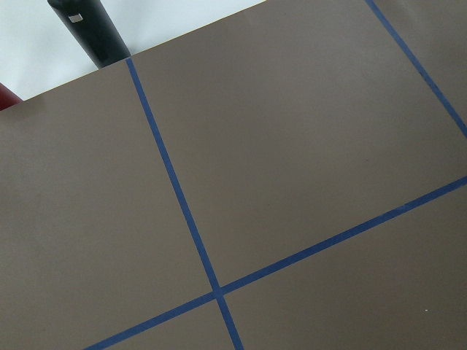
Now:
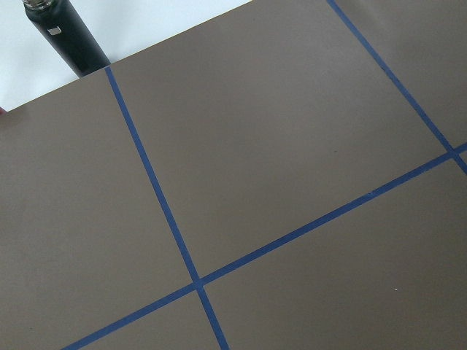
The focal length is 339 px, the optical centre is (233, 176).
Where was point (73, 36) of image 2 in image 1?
[94, 25]
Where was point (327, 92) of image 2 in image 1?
[361, 96]
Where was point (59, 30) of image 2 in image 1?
[80, 18]
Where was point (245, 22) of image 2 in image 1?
[275, 17]
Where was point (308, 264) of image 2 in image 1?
[334, 278]
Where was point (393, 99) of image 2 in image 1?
[431, 107]
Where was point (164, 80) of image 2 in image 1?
[188, 75]
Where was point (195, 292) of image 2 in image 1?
[214, 301]
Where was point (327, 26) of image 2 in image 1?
[362, 25]
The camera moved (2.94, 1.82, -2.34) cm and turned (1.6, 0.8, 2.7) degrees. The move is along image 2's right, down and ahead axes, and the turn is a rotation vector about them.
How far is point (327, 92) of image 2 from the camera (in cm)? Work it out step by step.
In image 1: (361, 96)
Lens distortion: small
Corrected for the turn = (361, 96) rotated by (-1.6, -0.8, -2.7) degrees = (351, 101)
Disparity in x = 351 − 327 = 24 px
Pixels from centre = 351 − 233 = 118 px
Depth = (focal length × move right − pixels from centre × move ahead) / disparity = (339 × 2.94 − 118 × (-2.34)) / 24 = (996.66 − (-276.12)) / 24 = 1272.78 / 24 = 53.0 cm
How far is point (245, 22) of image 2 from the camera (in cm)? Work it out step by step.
In image 1: (275, 17)
Lens distortion: small
Corrected for the turn = (275, 17) rotated by (-1.6, -0.8, -2.7) degrees = (263, 27)
Disparity in x = 263 − 245 = 18 px
Pixels from centre = 263 − 233 = 30 px
Depth = (focal length × move right − pixels from centre × move ahead) / disparity = (339 × 2.94 − 30 × (-2.34)) / 18 = (996.66 − (-70.2)) / 18 = 1066.86 / 18 = 59.3 cm
